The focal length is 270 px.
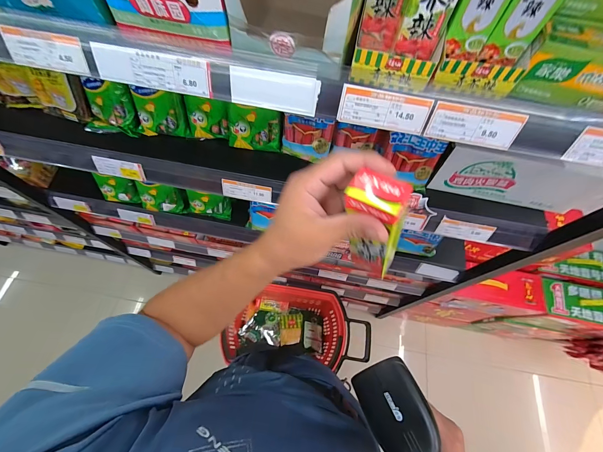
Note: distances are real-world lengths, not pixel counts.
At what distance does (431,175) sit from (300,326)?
34.69 inches

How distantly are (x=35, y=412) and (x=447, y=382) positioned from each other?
1.58 metres

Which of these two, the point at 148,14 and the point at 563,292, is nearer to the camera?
the point at 148,14

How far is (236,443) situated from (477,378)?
60.32 inches

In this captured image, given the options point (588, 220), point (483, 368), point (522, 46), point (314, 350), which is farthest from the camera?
point (483, 368)

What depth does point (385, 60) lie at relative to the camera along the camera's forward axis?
27.2cm

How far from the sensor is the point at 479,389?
1.29 metres

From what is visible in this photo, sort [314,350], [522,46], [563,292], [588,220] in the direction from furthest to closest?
[314,350] > [563,292] > [588,220] > [522,46]

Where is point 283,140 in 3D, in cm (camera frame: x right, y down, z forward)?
(-3.4, -16.3, 51.5)

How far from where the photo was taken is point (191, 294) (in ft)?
1.04

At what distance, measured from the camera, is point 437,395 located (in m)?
1.25

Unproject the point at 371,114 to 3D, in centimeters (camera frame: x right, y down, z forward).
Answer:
(8.0, -12.6, 30.5)

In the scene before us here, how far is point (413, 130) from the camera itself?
31.1 centimetres

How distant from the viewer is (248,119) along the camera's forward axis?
0.49 metres

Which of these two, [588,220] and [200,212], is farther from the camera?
[200,212]

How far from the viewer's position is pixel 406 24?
10.67 inches

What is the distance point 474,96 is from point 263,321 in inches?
42.55

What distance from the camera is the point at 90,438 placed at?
0.16 m

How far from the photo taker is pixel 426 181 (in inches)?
19.48

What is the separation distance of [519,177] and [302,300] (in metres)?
0.88

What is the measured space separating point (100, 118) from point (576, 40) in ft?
2.36

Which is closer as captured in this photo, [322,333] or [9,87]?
[9,87]

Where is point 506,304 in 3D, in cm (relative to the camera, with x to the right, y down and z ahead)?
(65.5, 25.2, 85.9)
